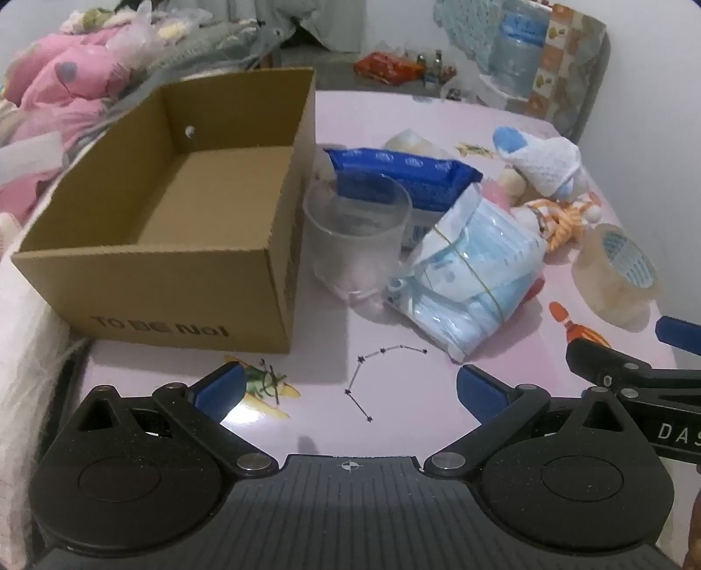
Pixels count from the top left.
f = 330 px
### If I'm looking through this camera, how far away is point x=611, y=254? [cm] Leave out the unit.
28.8

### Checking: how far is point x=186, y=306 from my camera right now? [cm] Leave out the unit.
17.7

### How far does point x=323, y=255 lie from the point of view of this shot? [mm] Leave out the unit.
226

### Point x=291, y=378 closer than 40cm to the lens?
Yes.

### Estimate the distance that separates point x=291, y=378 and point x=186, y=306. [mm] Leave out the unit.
86

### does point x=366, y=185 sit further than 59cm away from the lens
No.

